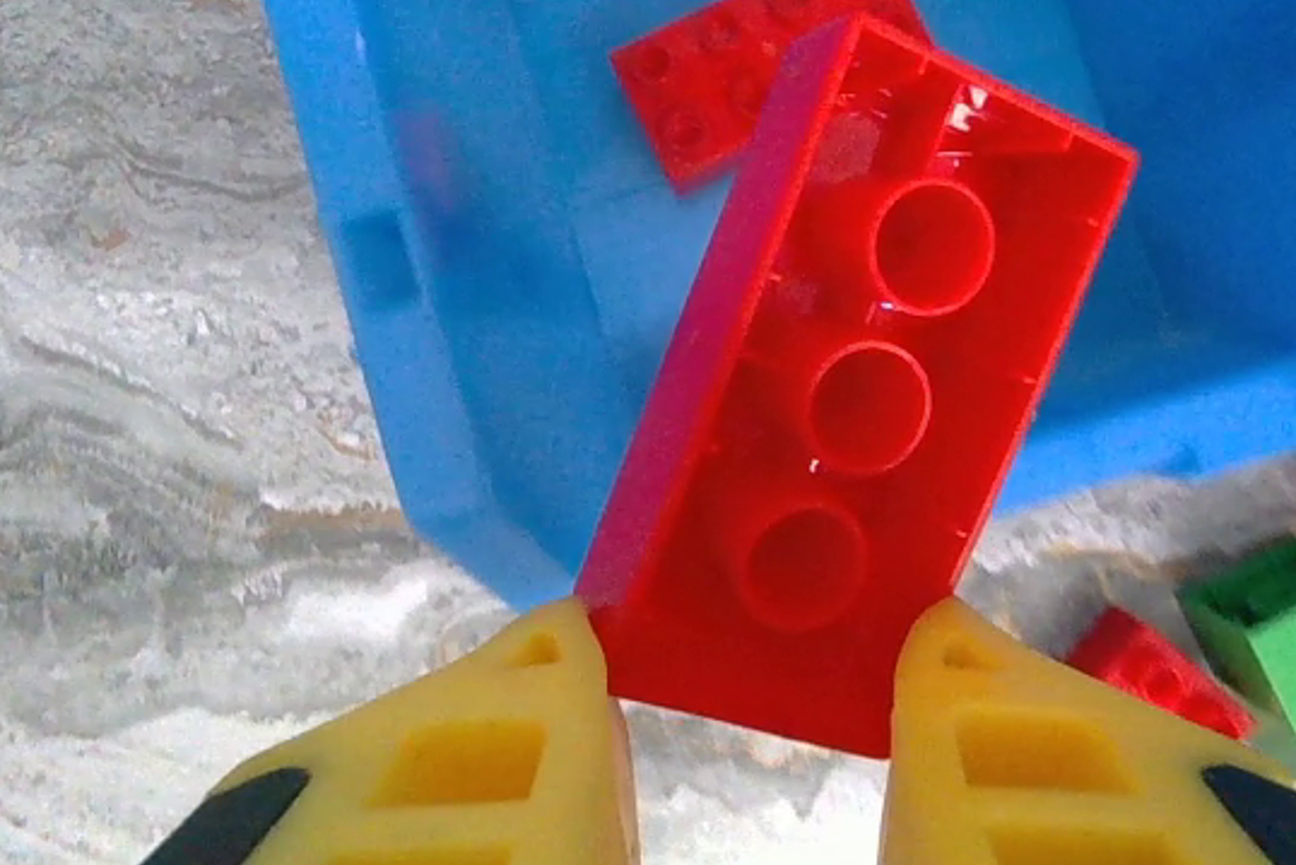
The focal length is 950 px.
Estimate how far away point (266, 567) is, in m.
0.220
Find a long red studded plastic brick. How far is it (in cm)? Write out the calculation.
Pixel: (911, 230)
Opposite edges: (705, 715), (979, 72)
Apparent size = √((979 - 705)² + (715 - 72)²) = 699 px
Actual size ≈ 6.4 cm
Distance = focal length × actual size / apparent size = 950 × 6.4 / 699 = 8.7 cm
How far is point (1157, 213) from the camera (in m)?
0.208
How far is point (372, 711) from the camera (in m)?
0.071
